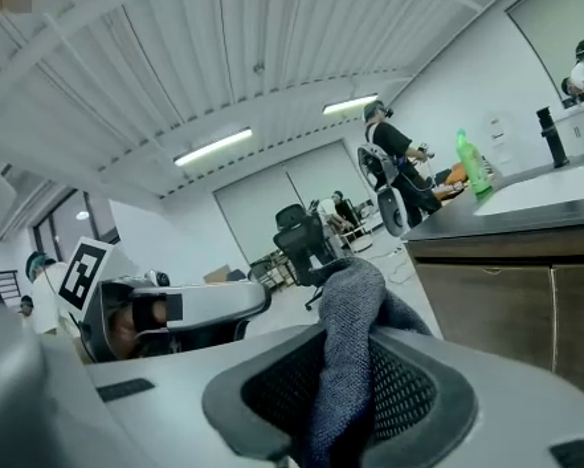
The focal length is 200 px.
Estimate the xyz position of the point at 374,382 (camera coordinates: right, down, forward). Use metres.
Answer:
(0.037, 0.076, 0.083)

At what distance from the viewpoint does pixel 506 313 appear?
11.06 inches

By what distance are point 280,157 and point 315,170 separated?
894 millimetres

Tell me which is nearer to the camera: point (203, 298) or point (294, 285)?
point (203, 298)

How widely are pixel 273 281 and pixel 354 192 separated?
282.6cm

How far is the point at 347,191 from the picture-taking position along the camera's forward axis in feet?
15.47

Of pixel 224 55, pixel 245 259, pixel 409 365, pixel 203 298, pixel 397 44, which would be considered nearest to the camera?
pixel 409 365

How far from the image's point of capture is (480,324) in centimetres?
36.8

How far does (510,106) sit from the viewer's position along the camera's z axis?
5.128ft

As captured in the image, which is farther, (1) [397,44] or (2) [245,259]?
(2) [245,259]

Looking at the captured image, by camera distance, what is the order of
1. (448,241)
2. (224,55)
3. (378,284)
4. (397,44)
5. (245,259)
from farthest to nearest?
(245,259) > (397,44) > (224,55) > (448,241) > (378,284)

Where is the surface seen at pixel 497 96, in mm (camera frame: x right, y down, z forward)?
(3043, -2202, 1680)

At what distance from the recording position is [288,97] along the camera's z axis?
2.68 metres

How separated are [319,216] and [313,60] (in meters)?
2.17

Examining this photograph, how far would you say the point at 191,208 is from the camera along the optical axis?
4.29 meters

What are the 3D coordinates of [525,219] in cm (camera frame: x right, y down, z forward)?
(40.8, -2.3, 20.8)

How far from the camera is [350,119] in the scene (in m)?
4.61

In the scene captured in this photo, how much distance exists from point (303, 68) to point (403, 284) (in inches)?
118.23

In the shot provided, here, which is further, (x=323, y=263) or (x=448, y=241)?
(x=323, y=263)

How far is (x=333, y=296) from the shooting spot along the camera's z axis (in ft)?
0.33

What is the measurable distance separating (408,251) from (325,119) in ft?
14.59

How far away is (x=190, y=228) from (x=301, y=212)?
3.24m

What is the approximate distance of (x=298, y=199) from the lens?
461.8 cm
